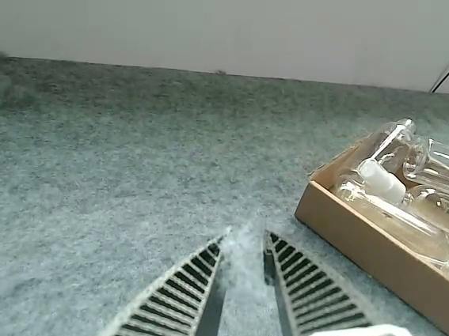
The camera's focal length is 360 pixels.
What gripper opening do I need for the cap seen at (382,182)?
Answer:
About 2.2 centimeters.
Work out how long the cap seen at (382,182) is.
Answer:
About 4.7 centimeters.
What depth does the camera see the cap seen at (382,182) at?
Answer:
About 29.0 centimeters.
